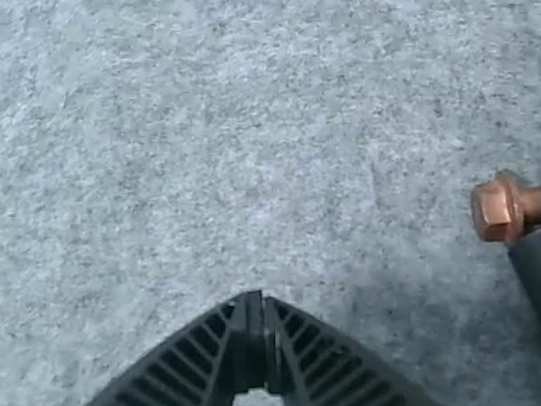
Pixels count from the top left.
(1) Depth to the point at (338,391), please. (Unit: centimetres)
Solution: 10 centimetres
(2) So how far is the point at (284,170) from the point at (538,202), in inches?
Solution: 3 inches
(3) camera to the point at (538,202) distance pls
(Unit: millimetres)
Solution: 157 millimetres
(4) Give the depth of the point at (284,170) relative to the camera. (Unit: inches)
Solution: 8 inches
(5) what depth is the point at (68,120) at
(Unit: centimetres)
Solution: 22 centimetres
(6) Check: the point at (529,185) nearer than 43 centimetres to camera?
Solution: yes
